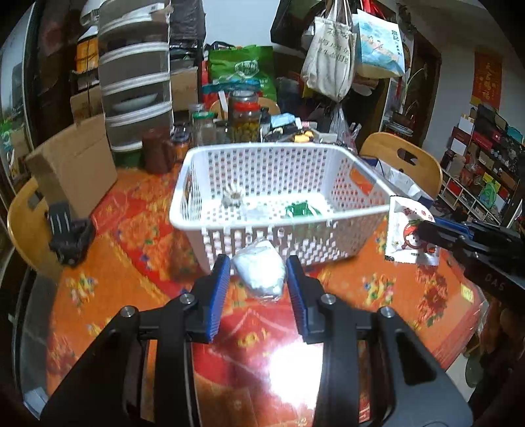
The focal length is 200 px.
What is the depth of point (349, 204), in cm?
36.1
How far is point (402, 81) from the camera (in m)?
1.531
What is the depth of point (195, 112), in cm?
56.5
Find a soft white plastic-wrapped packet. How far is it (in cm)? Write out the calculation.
Location: (261, 273)
Endpoints: (244, 284), (281, 257)
Size in the image = sqrt((281 - 244)^2 + (284 - 257)^2) = 46 px
True size ≈ 2.6 cm
Distance from the camera = focal length * true size / size in the image = 200 * 2.6 / 46 = 11.3 cm
